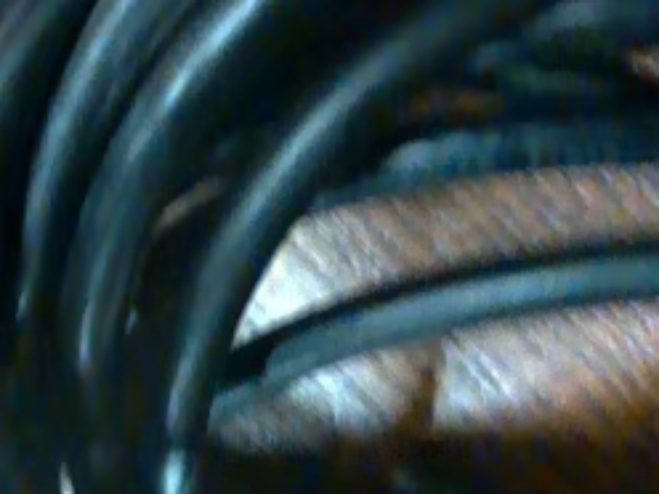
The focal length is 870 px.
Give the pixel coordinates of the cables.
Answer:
(67, 176)

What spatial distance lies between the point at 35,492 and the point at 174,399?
0.054 ft

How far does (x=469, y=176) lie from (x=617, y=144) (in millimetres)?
14

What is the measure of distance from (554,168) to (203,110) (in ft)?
0.12

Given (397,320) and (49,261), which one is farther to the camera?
(397,320)

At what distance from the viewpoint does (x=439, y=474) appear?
0.11m

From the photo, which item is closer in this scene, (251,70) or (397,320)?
(251,70)

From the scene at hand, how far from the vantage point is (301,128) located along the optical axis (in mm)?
75

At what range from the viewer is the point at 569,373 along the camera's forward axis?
0.11m

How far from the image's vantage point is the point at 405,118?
0.09 metres

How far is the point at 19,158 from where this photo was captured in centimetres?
7.2

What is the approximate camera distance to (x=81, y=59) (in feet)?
0.23

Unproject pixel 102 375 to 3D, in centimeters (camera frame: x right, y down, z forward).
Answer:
(-2.1, 1.2, 7.9)

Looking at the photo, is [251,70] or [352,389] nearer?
[251,70]

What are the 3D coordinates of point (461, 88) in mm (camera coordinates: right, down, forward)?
(12, -15, 85)

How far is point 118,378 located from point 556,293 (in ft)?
0.15

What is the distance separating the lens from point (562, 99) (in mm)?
87

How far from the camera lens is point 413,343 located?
0.11 m
